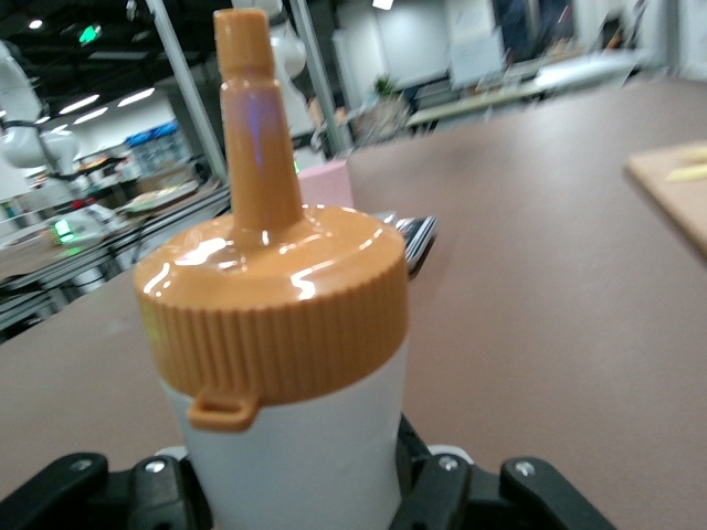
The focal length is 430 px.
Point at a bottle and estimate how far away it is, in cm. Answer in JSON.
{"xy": [289, 364], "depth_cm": 7.4}
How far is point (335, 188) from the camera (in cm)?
51.0
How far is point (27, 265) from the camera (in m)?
1.37
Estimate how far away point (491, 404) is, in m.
0.26
